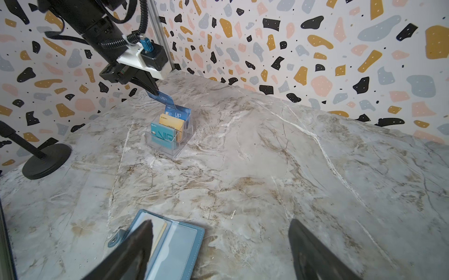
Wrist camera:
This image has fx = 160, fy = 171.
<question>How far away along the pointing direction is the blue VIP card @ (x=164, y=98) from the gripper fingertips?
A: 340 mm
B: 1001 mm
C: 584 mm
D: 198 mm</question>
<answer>A</answer>
